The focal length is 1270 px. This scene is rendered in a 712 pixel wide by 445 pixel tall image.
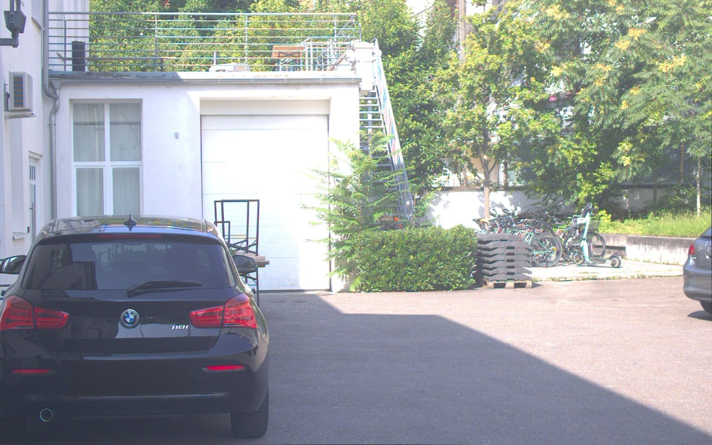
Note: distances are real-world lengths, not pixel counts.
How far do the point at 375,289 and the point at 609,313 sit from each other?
5.69 metres

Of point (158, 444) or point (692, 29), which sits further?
point (692, 29)

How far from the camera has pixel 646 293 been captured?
2119 centimetres

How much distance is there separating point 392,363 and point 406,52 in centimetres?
2419

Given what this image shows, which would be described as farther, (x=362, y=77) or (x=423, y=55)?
(x=423, y=55)

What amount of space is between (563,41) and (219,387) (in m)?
24.9

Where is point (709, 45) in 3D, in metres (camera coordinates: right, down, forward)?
(8.32, -4.01, 29.72)

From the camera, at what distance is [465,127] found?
30.5m

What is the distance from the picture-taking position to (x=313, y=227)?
2438cm

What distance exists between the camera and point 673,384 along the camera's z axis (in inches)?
422

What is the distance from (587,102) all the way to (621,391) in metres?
22.7

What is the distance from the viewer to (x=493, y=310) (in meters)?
17.9

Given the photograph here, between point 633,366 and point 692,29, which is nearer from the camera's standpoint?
point 633,366

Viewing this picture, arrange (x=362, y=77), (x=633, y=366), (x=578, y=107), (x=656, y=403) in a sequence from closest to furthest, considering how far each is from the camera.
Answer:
(x=656, y=403) → (x=633, y=366) → (x=362, y=77) → (x=578, y=107)

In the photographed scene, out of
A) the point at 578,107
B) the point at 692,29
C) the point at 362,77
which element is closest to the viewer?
the point at 362,77

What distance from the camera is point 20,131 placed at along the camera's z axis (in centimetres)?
1909

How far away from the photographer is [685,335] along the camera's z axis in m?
14.6

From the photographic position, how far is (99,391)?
7.40m

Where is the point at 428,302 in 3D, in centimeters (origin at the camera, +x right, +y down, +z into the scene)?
(115, 129, 1954)

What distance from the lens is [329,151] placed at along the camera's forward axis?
2438cm

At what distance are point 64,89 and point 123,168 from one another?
1812 millimetres

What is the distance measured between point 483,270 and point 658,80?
12.5 meters

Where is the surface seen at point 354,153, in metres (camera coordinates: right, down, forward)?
(0.02, -1.20, 23.69)
